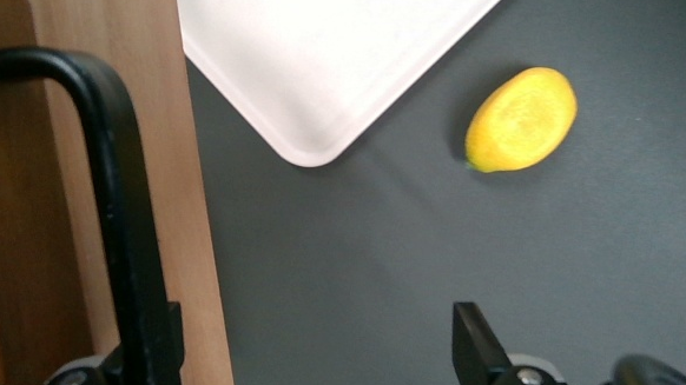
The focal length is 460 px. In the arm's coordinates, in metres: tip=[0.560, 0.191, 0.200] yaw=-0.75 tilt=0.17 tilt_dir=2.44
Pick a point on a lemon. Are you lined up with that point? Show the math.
Lemon: at (527, 118)
Spot straight below the gripper: (377, 183)
Offset right in the picture ≈ 0.104 m
Offset up in the picture ≈ 0.054 m
Picture right, in the arm's axes = (cos(yaw), sin(yaw)) = (cos(-0.75), sin(-0.75)) = (0.732, -0.682)
Picture up, in the arm's axes = (-sin(yaw), cos(yaw)) = (0.682, 0.732)
Move = offset right × picture right + offset up × picture up = 0.104 × (0.732, -0.682) + 0.054 × (0.682, 0.732) = (0.113, -0.031) m
Target = tip + move = (0.560, 0.191) + (0.113, -0.031) = (0.673, 0.160) m
Distance to move = √(0.113² + (-0.031)²) = 0.117 m
Lined up (within 0.02 m)? 0.117 ≥ 0.02, so no
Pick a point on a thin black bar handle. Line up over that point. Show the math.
Thin black bar handle: at (97, 90)
Spot straight below the gripper: (377, 183)
Offset right in the picture ≈ -0.036 m
Offset up in the picture ≈ 0.076 m
Picture right, in the arm's axes = (cos(yaw), sin(yaw)) = (cos(-0.75), sin(-0.75)) = (0.732, -0.682)
Picture up, in the arm's axes = (-sin(yaw), cos(yaw)) = (0.682, 0.732)
Move = offset right × picture right + offset up × picture up = -0.036 × (0.732, -0.682) + 0.076 × (0.682, 0.732) = (0.025, 0.080) m
Target = tip + move = (0.560, 0.191) + (0.025, 0.080) = (0.585, 0.271) m
Distance to move = √(0.025² + 0.080²) = 0.084 m
Lined up before the move (within 0.02 m)? 0.084 ≥ 0.02, so no
